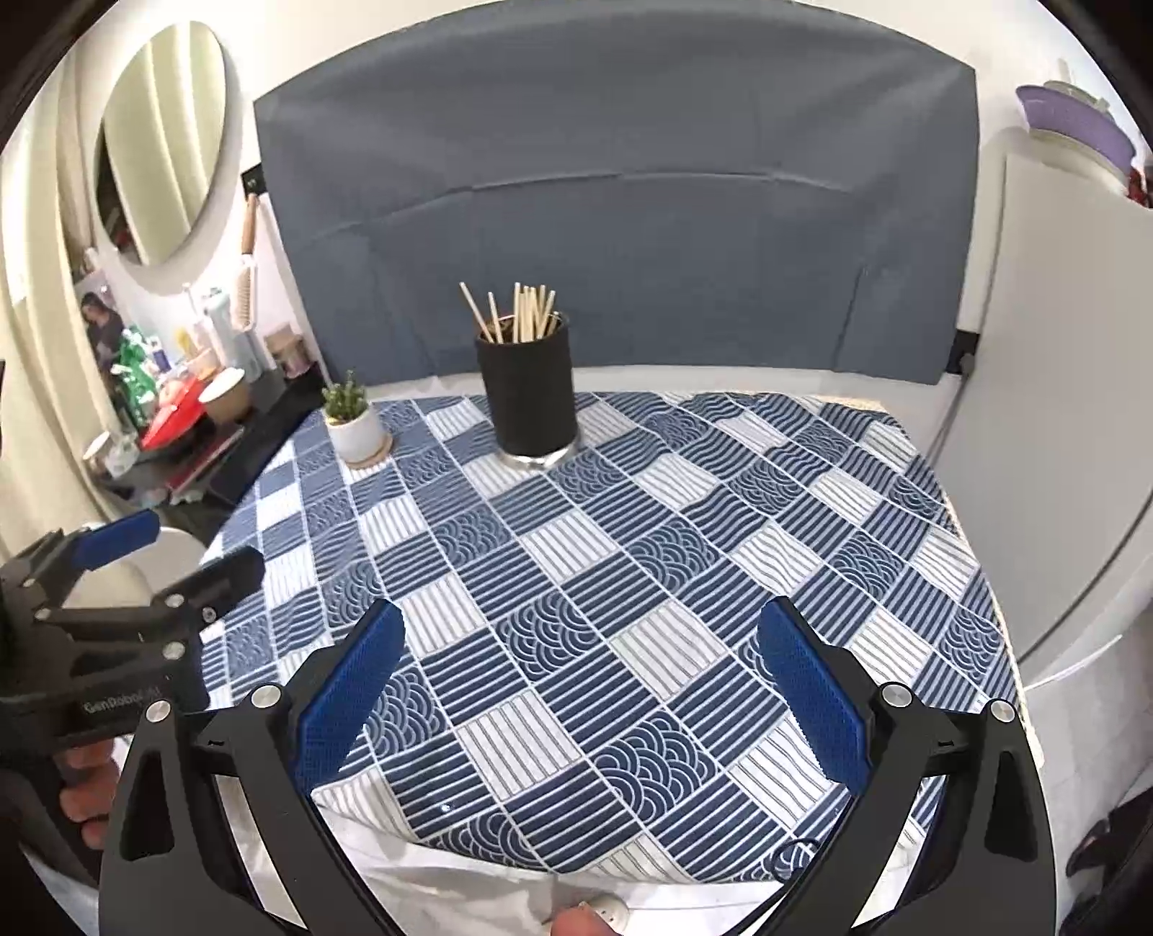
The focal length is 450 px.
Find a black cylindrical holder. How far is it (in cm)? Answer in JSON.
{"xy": [526, 378], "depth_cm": 46.8}
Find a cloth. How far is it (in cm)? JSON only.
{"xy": [582, 674], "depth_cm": 33.8}
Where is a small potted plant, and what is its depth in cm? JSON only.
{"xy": [358, 433], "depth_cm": 54.4}
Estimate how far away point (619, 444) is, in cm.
56.1
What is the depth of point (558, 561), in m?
0.43
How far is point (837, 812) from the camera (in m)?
0.21
